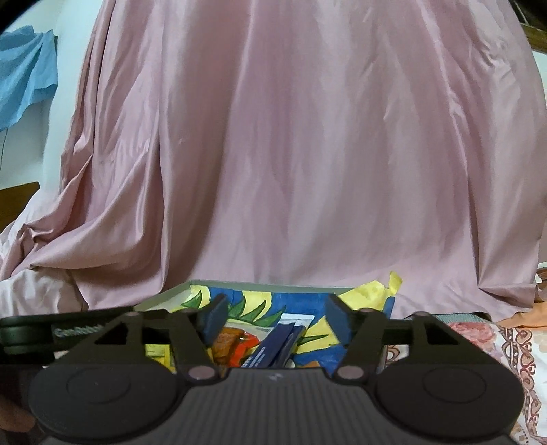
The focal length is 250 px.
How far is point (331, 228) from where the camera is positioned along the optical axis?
1.342 ft

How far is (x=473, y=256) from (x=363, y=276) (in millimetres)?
223

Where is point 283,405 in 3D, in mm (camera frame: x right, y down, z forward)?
(1, 33, 42)

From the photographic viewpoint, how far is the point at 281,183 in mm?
424

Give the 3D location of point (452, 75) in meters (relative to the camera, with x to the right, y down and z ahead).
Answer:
(0.332, -0.305, 0.316)

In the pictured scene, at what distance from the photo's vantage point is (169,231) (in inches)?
16.61

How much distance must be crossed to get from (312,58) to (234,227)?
0.339 meters

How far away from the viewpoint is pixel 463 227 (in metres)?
0.379

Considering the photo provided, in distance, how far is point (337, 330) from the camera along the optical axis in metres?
0.108

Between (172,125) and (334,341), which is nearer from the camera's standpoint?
(334,341)

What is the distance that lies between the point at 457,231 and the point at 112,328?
50.1cm

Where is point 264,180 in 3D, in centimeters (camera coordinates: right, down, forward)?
(-2.2, -10.2, 44.7)

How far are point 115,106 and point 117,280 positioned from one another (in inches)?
14.90

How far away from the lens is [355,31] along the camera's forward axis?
280 millimetres

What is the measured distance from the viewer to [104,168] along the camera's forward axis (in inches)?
17.67

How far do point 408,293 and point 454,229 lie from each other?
14.8 cm

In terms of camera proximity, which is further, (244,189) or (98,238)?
(244,189)

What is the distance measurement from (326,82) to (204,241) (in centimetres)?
37.6

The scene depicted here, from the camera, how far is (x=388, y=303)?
0.819ft

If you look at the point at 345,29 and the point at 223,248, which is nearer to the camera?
the point at 345,29

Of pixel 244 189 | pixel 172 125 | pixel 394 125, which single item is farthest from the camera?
pixel 244 189

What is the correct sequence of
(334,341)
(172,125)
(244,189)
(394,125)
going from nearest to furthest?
(334,341) < (394,125) < (172,125) < (244,189)

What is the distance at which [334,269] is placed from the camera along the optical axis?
43.5 centimetres
